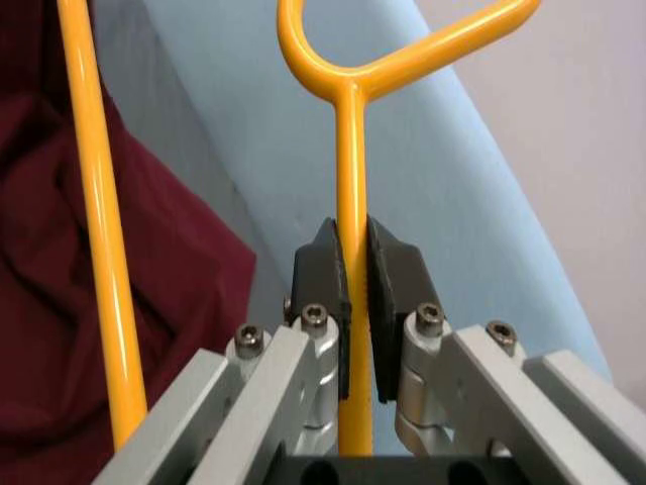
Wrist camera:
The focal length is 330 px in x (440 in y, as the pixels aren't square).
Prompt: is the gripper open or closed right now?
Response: it's mostly closed, with its black fingertips on either side of a yellow bar.

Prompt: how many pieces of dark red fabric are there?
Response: just one

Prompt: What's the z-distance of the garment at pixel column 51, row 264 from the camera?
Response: Somewhere near 28.6 cm.

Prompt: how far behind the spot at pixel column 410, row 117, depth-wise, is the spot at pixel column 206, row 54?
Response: The spot at pixel column 206, row 54 sits 13.0 cm further back.

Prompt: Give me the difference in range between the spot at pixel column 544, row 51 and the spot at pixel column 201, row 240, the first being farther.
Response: by 13.6 cm

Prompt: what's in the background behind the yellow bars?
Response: there's a smooth light blue surface with a paler pinkish-grey area off to the right.

